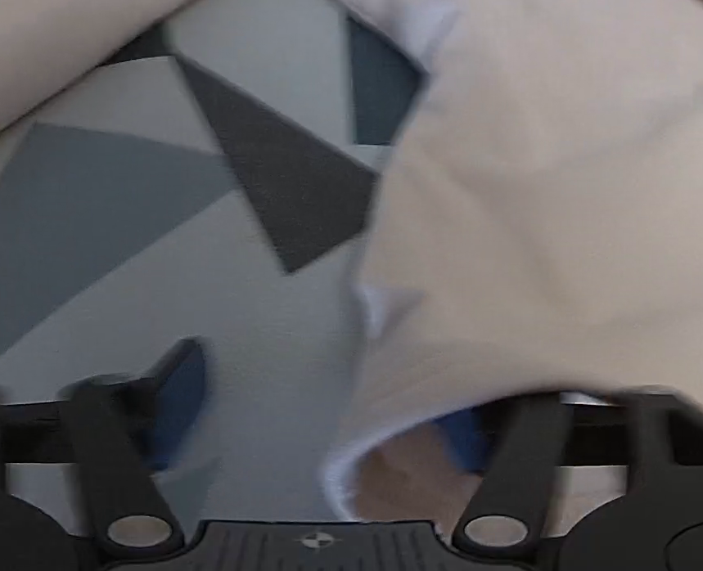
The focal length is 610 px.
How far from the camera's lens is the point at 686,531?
2.37 inches

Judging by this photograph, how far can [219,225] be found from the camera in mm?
196

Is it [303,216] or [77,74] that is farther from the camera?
[77,74]

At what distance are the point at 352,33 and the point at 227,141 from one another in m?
0.089

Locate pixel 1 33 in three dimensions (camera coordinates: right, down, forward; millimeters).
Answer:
(-146, -101, 206)

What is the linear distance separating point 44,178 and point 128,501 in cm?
17.5

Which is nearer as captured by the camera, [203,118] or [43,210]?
[43,210]

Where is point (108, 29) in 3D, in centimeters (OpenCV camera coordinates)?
(-10.7, -11.1, 23.6)

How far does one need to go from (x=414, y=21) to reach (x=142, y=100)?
0.400ft

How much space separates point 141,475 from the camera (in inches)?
2.89

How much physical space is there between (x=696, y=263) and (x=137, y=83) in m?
0.231

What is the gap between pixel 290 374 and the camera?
16.9cm

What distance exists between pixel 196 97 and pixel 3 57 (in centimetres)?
8.5

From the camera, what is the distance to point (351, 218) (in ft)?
0.658

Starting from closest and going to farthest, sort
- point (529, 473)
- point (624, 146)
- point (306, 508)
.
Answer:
point (529, 473), point (306, 508), point (624, 146)

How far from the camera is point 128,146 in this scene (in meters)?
0.214

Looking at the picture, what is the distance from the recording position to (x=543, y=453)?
3.21 inches

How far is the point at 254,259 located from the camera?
189 millimetres

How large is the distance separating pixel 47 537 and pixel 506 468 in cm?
5.8

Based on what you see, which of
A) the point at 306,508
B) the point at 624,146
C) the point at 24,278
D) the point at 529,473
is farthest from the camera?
the point at 624,146

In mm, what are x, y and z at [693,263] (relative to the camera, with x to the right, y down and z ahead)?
(119, -4, 188)

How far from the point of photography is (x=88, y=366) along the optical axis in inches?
6.48

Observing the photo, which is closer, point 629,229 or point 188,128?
point 629,229
